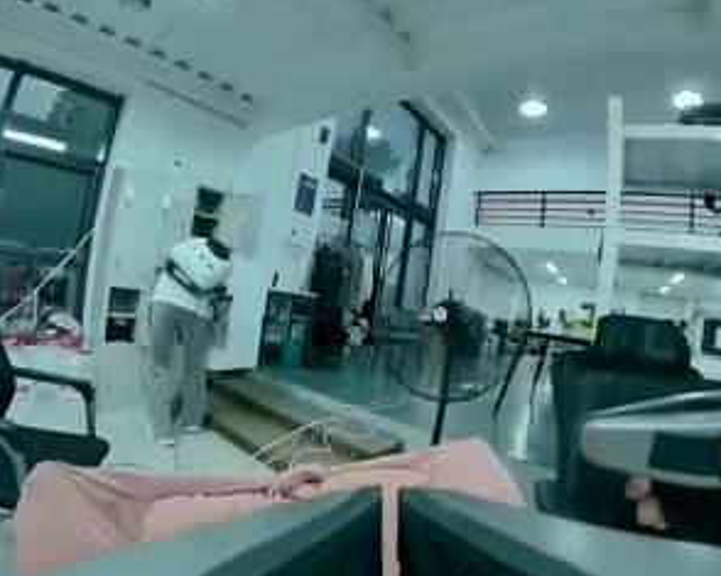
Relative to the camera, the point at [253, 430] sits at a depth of 244 centimeters.
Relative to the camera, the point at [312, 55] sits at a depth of 270 centimeters.
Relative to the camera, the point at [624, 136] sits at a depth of 120 centimeters.
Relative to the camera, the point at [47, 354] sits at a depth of 224 centimeters.
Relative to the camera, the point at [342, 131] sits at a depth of 519 centimeters.
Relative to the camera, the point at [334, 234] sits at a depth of 534 centimeters.
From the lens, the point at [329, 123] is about 457 centimeters away.
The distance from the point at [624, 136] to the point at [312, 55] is 242 centimeters.
